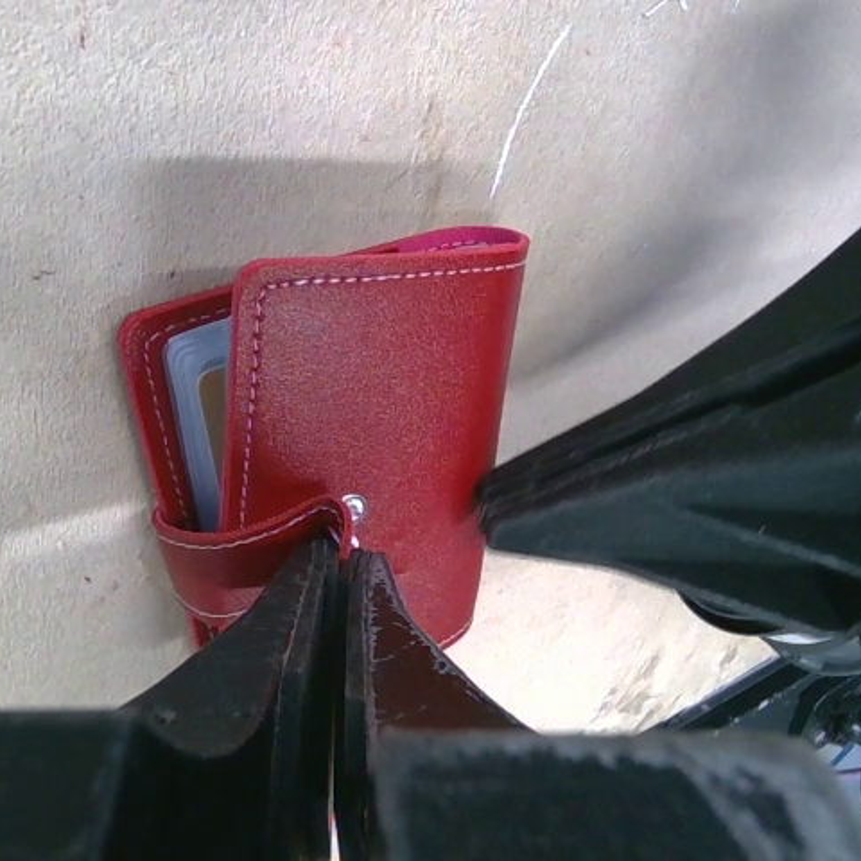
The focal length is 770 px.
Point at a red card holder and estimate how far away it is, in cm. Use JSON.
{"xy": [373, 330], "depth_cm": 13.5}
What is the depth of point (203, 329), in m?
0.138
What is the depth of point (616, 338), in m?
0.212
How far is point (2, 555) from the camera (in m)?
0.145
